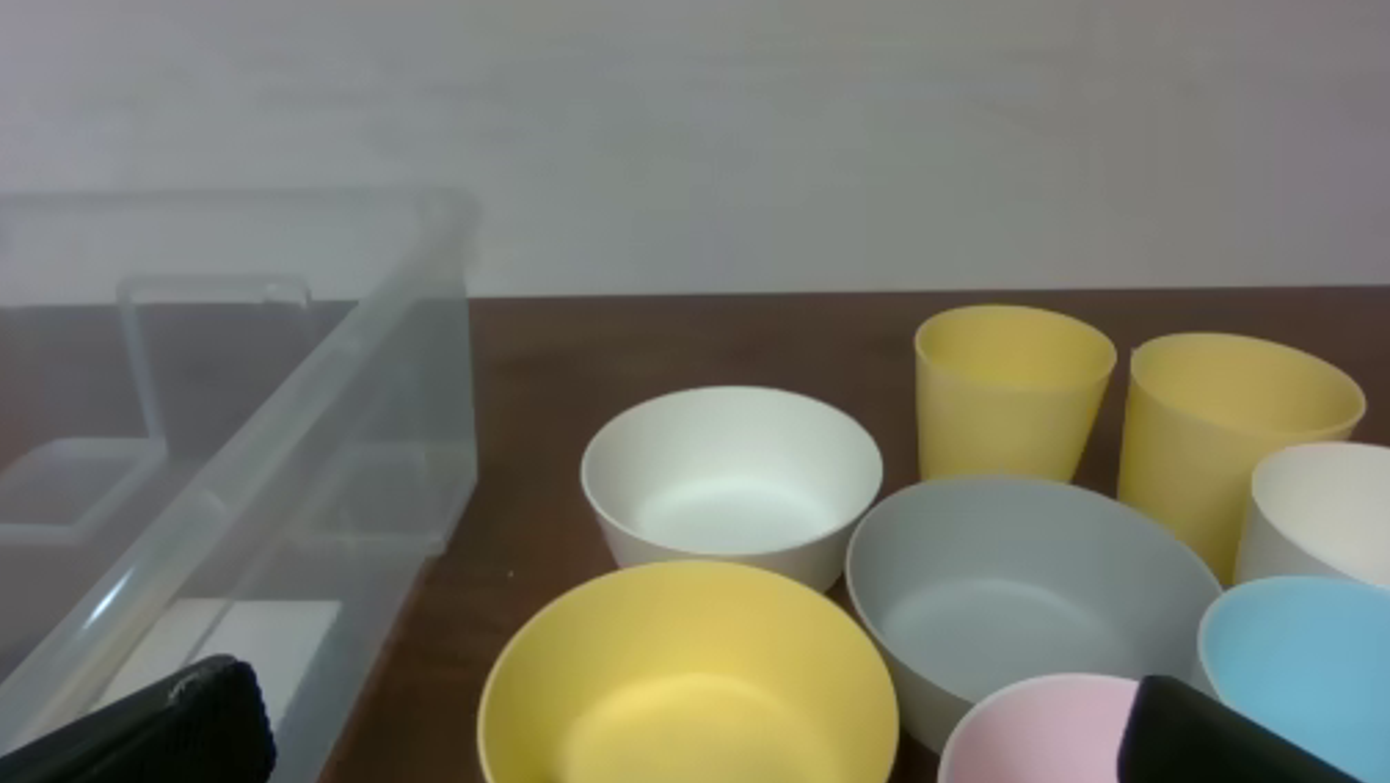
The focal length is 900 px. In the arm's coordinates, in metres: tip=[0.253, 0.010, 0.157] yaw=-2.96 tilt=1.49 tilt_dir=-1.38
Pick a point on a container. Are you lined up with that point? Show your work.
Container: pixel (142, 409)
Where the gripper would land if lowered vertically: below the picture
Offset right in the picture ≈ -0.286 m
Offset up in the picture ≈ 0.325 m
Picture right, in the arm's axes = (cos(yaw), sin(yaw)) = (cos(-2.96), sin(-2.96)) = (-0.984, -0.181)
Picture up, in the arm's axes = (-sin(yaw), cos(yaw)) = (0.181, -0.984)
Move = offset right * picture right + offset up * picture up = -0.286 * (-0.984, -0.181) + 0.325 * (0.181, -0.984) = (0.340, -0.268) m
Goal = tip + move = (0.253, 0.010) + (0.340, -0.268) = (0.593, -0.258) m
Distance to move = sqrt(0.340^2 + (-0.268)^2) = 0.433 m
Lined up (within 0.02 m)? 0.433 >= 0.02, so no
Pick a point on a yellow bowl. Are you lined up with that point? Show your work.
Yellow bowl: pixel (685, 726)
Where the gripper would land if lowered vertically: below the picture
Offset right in the picture ≈ -0.013 m
Offset up in the picture ≈ 0.144 m
Picture right, in the arm's axes = (cos(yaw), sin(yaw)) = (cos(-2.96), sin(-2.96)) = (-0.984, -0.181)
Picture up, in the arm's axes = (-sin(yaw), cos(yaw)) = (0.181, -0.984)
Move = offset right * picture right + offset up * picture up = -0.013 * (-0.984, -0.181) + 0.144 * (0.181, -0.984) = (0.039, -0.139) m
Goal = tip + move = (0.253, 0.010) + (0.039, -0.139) = (0.292, -0.129) m
Distance to move = sqrt(0.039^2 + (-0.139)^2) = 0.144 m
Lined up (within 0.02 m)? 0.144 >= 0.02, so no
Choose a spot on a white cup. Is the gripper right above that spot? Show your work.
White cup: pixel (729, 472)
Where the gripper would land if lowered vertically: below the picture
Offset right in the picture ≈ 0.007 m
Offset up in the picture ≈ 0.279 m
Picture right, in the arm's axes = (cos(yaw), sin(yaw)) = (cos(-2.96), sin(-2.96)) = (-0.984, -0.181)
Picture up, in the arm's axes = (-sin(yaw), cos(yaw)) = (0.181, -0.984)
Move = offset right * picture right + offset up * picture up = 0.007 * (-0.984, -0.181) + 0.279 * (0.181, -0.984) = (0.044, -0.276) m
Goal = tip + move = (0.253, 0.010) + (0.044, -0.276) = (0.297, -0.266) m
Distance to move = sqrt(0.044^2 + (-0.276)^2) = 0.279 m
Lined up (within 0.02 m)? 0.279 >= 0.02, so no
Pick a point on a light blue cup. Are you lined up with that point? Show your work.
Light blue cup: pixel (1347, 665)
Where the gripper would land if lowered vertically: below the picture
Offset right in the picture ≈ 0.167 m
Offset up in the picture ≈ 0.109 m
Picture right, in the arm's axes = (cos(yaw), sin(yaw)) = (cos(-2.96), sin(-2.96)) = (-0.984, -0.181)
Picture up, in the arm's axes = (-sin(yaw), cos(yaw)) = (0.181, -0.984)
Move = offset right * picture right + offset up * picture up = 0.167 * (-0.984, -0.181) + 0.109 * (0.181, -0.984) = (-0.145, -0.137) m
Goal = tip + move = (0.253, 0.010) + (-0.145, -0.137) = (0.108, -0.127) m
Distance to move = sqrt((-0.145)^2 + (-0.137)^2) = 0.199 m
Lined up (within 0.02 m)? 0.199 >= 0.02, so no
